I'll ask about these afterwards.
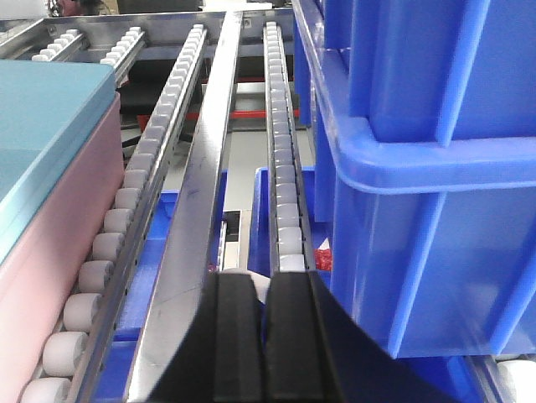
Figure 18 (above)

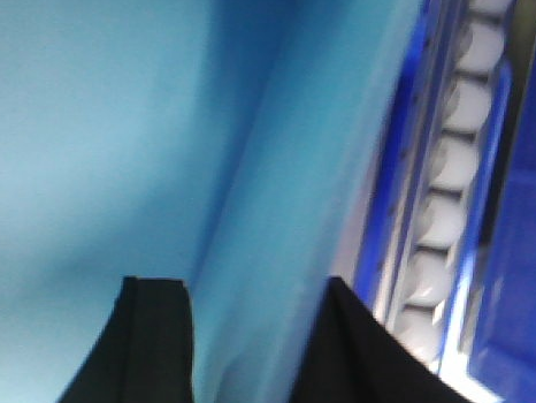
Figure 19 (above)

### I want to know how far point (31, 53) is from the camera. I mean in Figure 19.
18.9 centimetres

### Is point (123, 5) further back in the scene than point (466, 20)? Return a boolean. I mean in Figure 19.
false

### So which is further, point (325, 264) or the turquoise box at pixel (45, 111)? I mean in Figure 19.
the turquoise box at pixel (45, 111)

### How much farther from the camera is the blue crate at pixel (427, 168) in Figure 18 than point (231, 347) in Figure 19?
5.5 centimetres

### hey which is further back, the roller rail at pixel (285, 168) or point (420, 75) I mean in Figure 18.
the roller rail at pixel (285, 168)

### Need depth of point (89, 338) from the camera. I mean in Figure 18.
31.4 centimetres

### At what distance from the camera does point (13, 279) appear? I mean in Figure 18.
25.0 centimetres

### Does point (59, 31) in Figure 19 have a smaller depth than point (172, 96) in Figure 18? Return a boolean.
true

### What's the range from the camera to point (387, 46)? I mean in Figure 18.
18.0 centimetres

